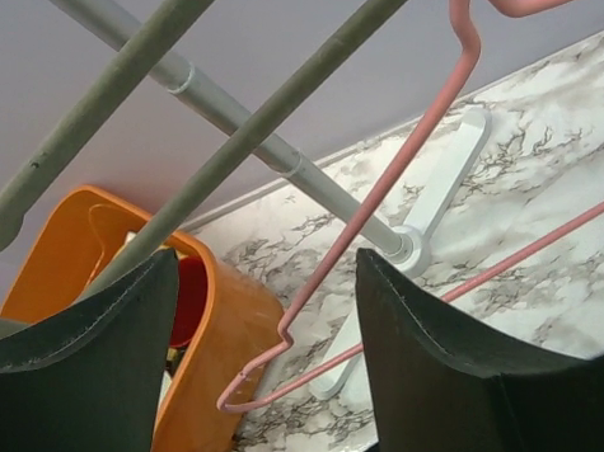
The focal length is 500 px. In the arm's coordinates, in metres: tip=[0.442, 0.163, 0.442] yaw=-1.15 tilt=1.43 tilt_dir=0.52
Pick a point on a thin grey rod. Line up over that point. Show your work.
Thin grey rod: at (321, 60)
Going straight down, the gripper lands at: (540, 409)
Gap right in the image: about 0.016 m (as if seen from straight overhead; perspective puts the point's pixel left of the landing spot)
Gap up in the image: about 0.086 m
Image right, in the arm's axes = (cos(yaw), sin(yaw)) = (cos(-1.15), sin(-1.15)) = (0.408, -0.913)
Image up, in the arm's axes = (-sin(yaw), cos(yaw)) = (0.913, 0.408)
Move = gap right * image right + gap up * image up = 0.016 * (0.408, -0.913) + 0.086 * (0.913, 0.408) = (0.085, 0.020) m
Goal = tip + move = (0.442, 0.163) + (0.085, 0.020) = (0.527, 0.183) m
Length of the move = sqrt(0.085^2 + 0.020^2) = 0.087 m
Lined up before the move (within 0.02 m)? 0.087 >= 0.02, so no
